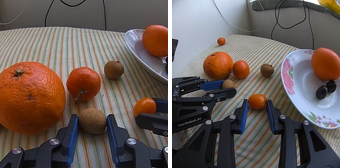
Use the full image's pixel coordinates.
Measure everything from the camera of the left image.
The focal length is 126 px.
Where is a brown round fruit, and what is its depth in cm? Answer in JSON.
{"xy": [113, 70], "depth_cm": 16.0}
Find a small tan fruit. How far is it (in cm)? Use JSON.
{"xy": [92, 120], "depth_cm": 10.8}
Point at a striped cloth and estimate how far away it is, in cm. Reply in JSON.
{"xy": [58, 46], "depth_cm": 20.4}
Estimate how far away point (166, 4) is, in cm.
38.1
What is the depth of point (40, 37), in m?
0.219
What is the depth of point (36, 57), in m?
0.181
